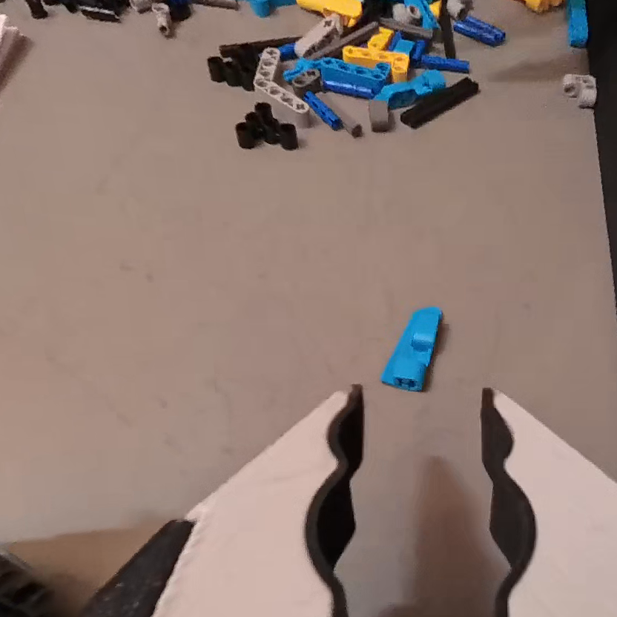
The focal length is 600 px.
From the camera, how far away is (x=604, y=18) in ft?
1.088

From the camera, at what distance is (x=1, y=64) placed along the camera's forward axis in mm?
338

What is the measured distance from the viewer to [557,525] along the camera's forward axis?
8.1cm

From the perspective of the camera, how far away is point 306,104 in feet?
0.979

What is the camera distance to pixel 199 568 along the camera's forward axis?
0.270 feet

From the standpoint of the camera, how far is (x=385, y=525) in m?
0.170

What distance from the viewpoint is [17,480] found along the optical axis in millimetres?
192
